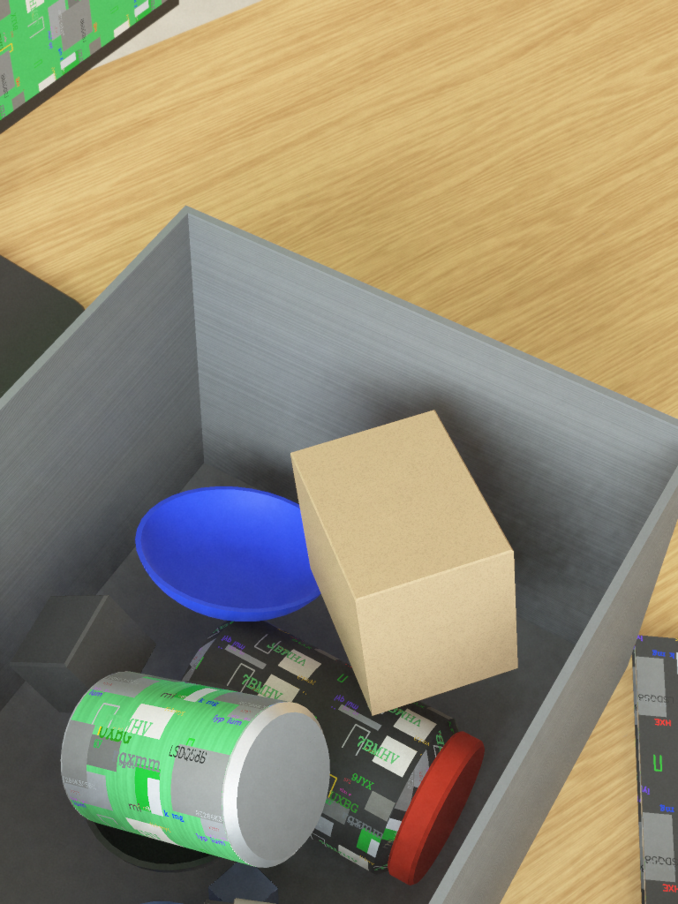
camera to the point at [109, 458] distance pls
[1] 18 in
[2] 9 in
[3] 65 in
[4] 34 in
[4] 34 in
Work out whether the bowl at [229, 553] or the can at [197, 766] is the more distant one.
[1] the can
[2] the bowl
[2] the bowl
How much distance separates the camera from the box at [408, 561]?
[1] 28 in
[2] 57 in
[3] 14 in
[1] 28 in
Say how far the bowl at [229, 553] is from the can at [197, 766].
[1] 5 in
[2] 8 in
[2] 8 in
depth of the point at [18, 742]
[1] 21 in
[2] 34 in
[2] 34 in
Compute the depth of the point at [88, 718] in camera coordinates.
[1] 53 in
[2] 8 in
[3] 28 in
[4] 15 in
[3] 28 in
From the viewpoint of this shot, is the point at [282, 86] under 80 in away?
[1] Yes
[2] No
[1] Yes
